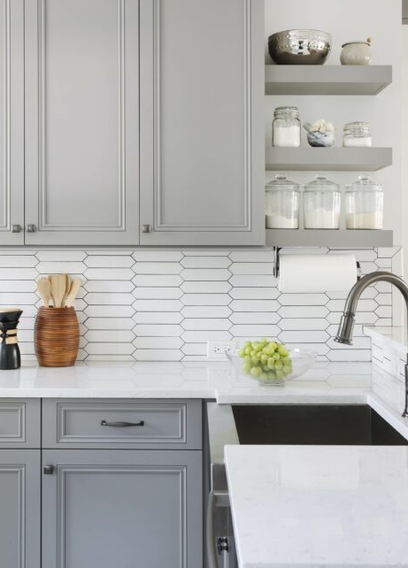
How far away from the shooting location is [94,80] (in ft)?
8.83

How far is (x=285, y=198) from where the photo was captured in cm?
281

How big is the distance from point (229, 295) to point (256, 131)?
2.35 feet

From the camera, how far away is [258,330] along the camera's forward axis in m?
3.09

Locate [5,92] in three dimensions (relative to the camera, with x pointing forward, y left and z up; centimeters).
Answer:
(268, 72, 70)

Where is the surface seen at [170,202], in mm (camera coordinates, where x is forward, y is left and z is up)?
(2707, 122, 297)

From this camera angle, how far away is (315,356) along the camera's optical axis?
9.51 feet

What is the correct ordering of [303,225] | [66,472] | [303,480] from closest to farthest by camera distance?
[303,480]
[66,472]
[303,225]

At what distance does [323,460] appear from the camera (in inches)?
63.6

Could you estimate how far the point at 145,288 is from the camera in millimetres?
3069

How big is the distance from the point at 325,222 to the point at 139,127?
0.78 m

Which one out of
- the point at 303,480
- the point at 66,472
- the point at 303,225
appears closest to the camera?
the point at 303,480

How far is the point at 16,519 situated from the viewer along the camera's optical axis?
2.46 meters

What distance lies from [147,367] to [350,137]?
3.88 ft

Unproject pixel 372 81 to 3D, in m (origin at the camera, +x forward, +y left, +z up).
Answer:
(2.81, -0.63, 0.76)

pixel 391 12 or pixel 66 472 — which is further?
pixel 391 12

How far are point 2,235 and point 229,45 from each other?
1073 millimetres

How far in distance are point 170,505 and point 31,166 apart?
4.19 feet

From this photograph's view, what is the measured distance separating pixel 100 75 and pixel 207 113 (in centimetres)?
41

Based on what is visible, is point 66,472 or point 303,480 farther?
point 66,472

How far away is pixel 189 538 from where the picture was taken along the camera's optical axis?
246 centimetres

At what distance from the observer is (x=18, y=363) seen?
2.83 m
